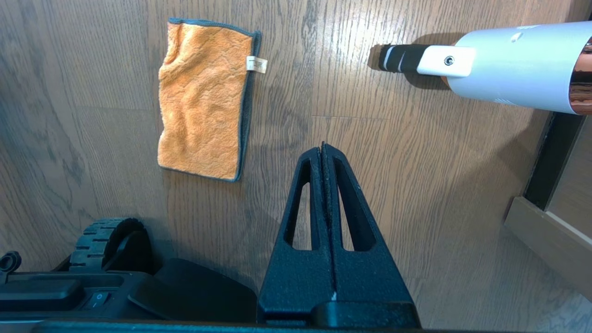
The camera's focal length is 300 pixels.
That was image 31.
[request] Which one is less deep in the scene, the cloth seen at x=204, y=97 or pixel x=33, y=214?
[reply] The cloth seen at x=204, y=97 is closer.
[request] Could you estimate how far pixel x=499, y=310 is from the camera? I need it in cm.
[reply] 62.0cm, roughly.
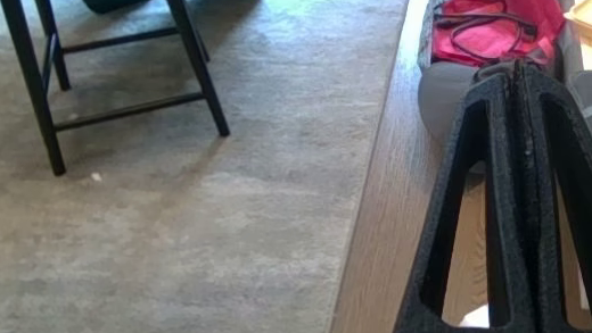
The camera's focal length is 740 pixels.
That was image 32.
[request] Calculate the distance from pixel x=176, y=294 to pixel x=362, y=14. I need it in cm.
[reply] Estimated: 109.1cm.
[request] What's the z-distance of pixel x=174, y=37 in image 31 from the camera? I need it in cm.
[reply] Depth: 42.5cm.
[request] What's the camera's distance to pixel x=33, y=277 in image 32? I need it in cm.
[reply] 166.5cm, roughly.
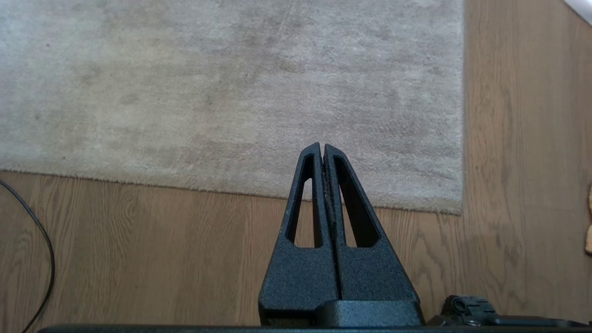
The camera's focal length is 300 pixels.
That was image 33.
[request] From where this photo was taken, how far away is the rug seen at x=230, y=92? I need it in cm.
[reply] Estimated at 72.9cm.
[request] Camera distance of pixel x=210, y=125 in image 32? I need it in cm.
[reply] Close to 195.3cm.
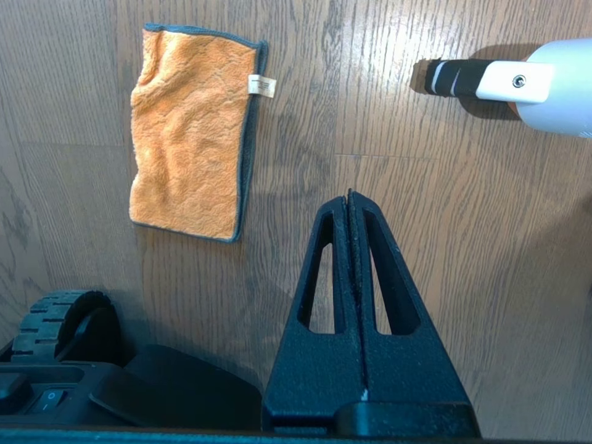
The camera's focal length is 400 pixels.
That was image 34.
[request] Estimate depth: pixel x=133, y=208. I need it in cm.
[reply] Estimated at 49.7cm.
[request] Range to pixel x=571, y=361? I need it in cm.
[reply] Somewhere near 56.7cm.
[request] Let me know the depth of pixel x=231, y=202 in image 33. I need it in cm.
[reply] It's roughly 69.2cm from the lens.
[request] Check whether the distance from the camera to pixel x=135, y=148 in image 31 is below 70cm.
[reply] Yes
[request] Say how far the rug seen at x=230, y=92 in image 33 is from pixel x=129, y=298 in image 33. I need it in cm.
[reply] Roughly 52.5cm.
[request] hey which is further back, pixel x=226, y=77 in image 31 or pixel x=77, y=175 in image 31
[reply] Probably pixel x=77, y=175 in image 31.
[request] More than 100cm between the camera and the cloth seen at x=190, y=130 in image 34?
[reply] No
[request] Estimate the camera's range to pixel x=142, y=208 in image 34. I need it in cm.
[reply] I'd estimate 49.6cm.
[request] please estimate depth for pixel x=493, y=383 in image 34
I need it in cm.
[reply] 58.2cm.
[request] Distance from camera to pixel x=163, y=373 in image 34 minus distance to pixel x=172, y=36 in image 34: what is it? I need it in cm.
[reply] Just about 7.1cm.
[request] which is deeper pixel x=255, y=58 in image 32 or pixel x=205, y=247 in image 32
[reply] That would be pixel x=255, y=58 in image 32.
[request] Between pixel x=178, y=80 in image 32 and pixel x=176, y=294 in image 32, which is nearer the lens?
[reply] Pixel x=176, y=294 in image 32 is closer.
